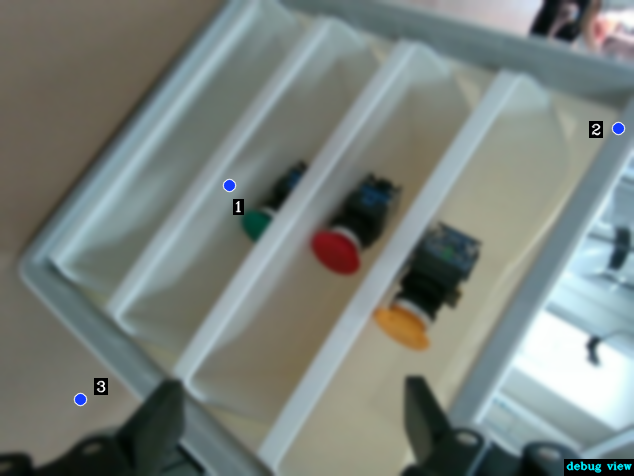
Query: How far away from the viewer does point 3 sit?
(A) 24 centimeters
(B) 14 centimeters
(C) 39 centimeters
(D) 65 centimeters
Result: (C)
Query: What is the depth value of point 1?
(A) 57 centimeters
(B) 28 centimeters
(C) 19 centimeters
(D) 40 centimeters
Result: (B)
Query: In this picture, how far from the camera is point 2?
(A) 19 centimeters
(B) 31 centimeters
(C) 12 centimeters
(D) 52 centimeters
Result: (A)
